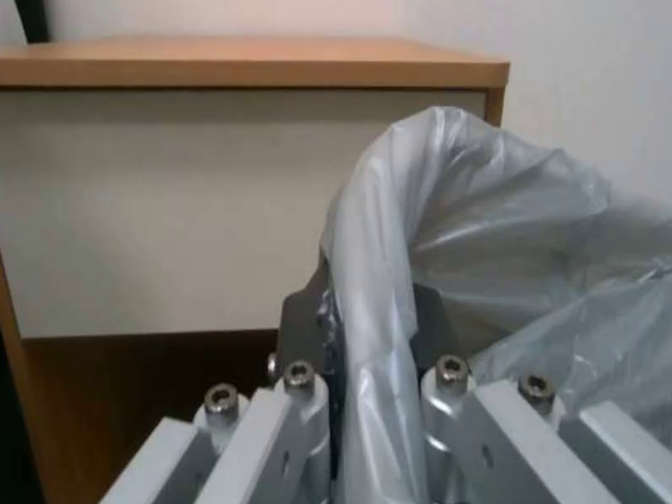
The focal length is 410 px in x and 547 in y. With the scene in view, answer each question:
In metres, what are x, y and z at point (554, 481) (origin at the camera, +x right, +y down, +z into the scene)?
(0.036, 0.028, 0.067)

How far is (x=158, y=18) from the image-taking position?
55.2 cm

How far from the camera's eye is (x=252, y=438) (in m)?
0.079

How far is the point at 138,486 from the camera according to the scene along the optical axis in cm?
7.2

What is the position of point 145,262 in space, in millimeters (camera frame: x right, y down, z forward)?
(-153, 6, 321)

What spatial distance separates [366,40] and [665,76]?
0.471 m

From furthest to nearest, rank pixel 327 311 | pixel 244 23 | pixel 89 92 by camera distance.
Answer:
pixel 244 23
pixel 89 92
pixel 327 311

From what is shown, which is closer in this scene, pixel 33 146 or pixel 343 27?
pixel 33 146

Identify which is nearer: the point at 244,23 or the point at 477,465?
the point at 477,465

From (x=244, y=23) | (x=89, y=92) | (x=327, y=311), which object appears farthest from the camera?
(x=244, y=23)

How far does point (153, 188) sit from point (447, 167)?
24.1cm

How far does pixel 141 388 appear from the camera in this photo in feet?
1.890

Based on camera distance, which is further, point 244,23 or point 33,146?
point 244,23

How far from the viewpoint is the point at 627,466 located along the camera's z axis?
72mm

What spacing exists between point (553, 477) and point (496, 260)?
0.100 m

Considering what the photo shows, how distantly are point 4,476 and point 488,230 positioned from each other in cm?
59.6

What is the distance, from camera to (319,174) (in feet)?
1.032

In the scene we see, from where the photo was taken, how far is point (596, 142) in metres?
0.668

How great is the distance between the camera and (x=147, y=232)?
31.4 cm

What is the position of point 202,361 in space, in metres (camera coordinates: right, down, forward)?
(-0.218, 0.134, 0.657)

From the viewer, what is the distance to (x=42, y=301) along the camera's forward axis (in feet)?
1.051

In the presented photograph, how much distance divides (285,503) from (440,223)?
96mm

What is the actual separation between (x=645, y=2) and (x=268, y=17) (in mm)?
544
